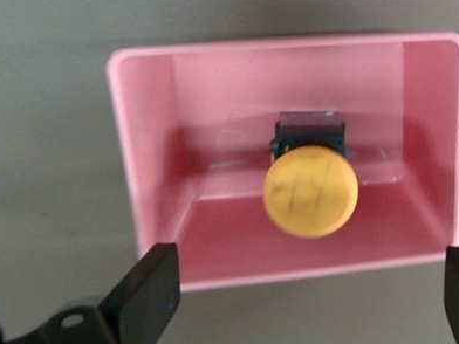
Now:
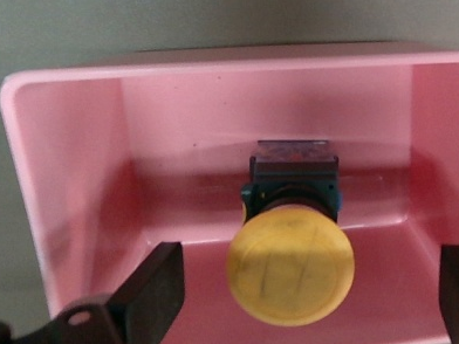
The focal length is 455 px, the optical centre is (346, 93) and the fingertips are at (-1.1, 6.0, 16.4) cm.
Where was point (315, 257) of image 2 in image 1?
[329, 181]
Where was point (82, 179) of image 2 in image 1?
[154, 137]
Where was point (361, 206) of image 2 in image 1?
[364, 167]
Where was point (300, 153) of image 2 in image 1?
[314, 120]
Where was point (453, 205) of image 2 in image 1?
[435, 160]
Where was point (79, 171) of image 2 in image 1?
[152, 130]
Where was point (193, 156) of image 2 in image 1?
[229, 125]
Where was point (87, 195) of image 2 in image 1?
[157, 149]
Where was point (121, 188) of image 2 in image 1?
[176, 150]
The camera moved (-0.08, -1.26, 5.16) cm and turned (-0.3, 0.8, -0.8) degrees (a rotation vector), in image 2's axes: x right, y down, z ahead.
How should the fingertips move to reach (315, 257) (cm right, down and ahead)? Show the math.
Same point in image 1: (329, 181)
Lens distortion: small
Without the rotation = (329, 181) rotated by (0.3, -0.8, 0.8) degrees = (321, 178)
Disparity in y = 178 - 257 = -79 px
Pixels from centre = 178 - 93 = 85 px
Depth = (focal length × move down - pixels from centre × move ahead) / disparity = (455 × (-1.26) - 85 × 5.16) / (-79) = (-573.3 - 438.6) / (-79) = -1011.9 / (-79) = 12.8 cm
Right of the camera = (x - centre x) × depth / focal length = (315 - 346) × 12.8 / 455 = -0.9 cm
Down from the camera = (y - centre y) × depth / focal length = (257 - 93) × 12.8 / 455 = 4.6 cm
Offset = (right, down, depth) - fingertips = (-0.9, 4.6, 12.8) - (-1.1, 6.0, 16.4) = (0.2, -1.4, -3.6) cm
Between the fingers? maybe
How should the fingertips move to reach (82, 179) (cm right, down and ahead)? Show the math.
Same point in image 1: (154, 137)
Lens distortion: small
Without the rotation = (154, 137) rotated by (0.3, -0.8, 0.8) degrees = (146, 132)
Disparity in x = 146 - 82 = 64 px
Pixels from centre = 146 - 346 = -200 px
Depth = (focal length × move right - pixels from centre × move ahead) / disparity = (455 × (-0.08) - (-200) × 5.16) / 64 = (-36.4 - (-1032)) / 64 = 995.6 / 64 = 15.6 cm
Right of the camera = (x - centre x) × depth / focal length = (82 - 346) × 15.6 / 455 = -9.1 cm
Down from the camera = (y - centre y) × depth / focal length = (179 - 93) × 15.6 / 455 = 2.9 cm
Offset = (right, down, depth) - fingertips = (-9.1, 2.9, 15.6) - (-1.1, 6.0, 16.4) = (-8.0, -3.1, -0.8) cm
Between the fingers? no
